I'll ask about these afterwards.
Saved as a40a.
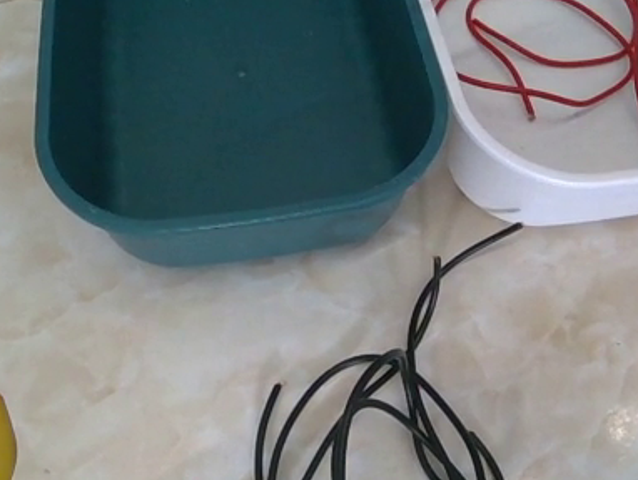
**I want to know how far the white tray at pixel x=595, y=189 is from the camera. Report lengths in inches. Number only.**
10.0

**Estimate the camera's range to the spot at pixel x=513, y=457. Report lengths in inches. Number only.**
10.6

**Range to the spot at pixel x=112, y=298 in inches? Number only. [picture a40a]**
11.6

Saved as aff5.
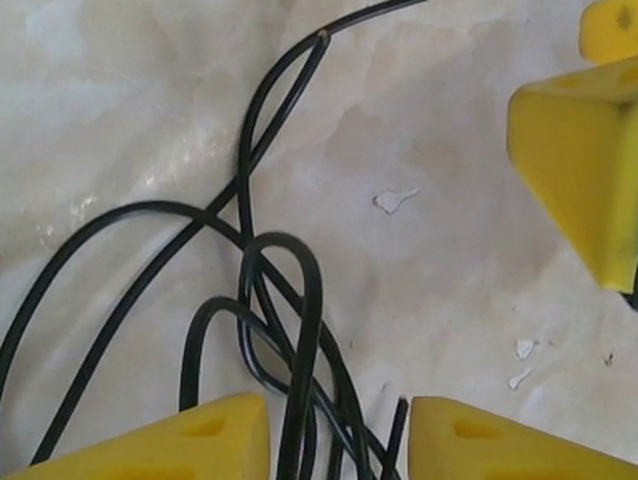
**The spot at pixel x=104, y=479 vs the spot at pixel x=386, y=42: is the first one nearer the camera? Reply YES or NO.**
YES

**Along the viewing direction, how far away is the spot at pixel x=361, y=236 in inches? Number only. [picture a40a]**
11.6

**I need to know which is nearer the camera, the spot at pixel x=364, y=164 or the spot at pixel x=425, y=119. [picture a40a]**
spot at pixel x=425, y=119

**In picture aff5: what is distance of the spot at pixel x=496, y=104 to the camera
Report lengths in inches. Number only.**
8.6

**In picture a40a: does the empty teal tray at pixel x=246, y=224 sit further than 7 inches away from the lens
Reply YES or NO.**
YES

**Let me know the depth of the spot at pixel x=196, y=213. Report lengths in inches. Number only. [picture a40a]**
12.2

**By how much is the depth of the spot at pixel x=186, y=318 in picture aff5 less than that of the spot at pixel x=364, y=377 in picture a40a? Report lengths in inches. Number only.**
4.3

